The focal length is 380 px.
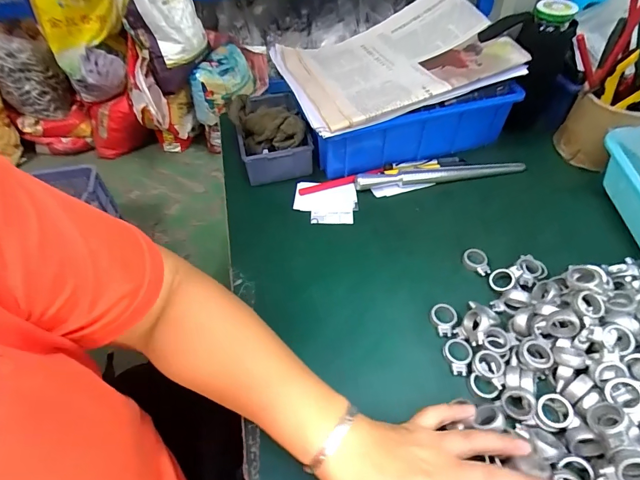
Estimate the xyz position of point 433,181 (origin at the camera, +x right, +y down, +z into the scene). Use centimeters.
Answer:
(15.5, -8.0, 52.1)

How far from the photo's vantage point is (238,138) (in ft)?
1.695

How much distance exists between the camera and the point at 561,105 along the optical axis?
558 mm

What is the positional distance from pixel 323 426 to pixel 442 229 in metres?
0.291

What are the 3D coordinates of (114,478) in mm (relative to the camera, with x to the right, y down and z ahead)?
(-135, 156, 250)

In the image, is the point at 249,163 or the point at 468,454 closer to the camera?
the point at 468,454

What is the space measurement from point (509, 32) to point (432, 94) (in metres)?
0.152

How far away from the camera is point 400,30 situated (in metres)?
0.571

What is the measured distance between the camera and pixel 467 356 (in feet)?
1.184

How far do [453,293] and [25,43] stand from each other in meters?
2.296

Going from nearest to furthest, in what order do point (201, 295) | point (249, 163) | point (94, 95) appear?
point (201, 295) → point (249, 163) → point (94, 95)

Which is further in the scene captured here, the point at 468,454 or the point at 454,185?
the point at 454,185

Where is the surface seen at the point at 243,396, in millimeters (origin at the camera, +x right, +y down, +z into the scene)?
(-58, 119, 289)

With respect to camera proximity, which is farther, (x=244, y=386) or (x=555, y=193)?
(x=555, y=193)

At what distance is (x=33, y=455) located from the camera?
19.6 cm

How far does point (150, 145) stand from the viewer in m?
2.069

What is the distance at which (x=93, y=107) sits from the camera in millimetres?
1930

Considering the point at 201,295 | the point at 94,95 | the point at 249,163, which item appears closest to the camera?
the point at 201,295

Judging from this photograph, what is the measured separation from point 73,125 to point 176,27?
0.771 metres

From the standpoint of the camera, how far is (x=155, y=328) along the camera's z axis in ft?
0.971

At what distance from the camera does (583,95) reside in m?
0.496

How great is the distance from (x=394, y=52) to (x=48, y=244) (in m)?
0.509

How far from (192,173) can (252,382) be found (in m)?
1.710
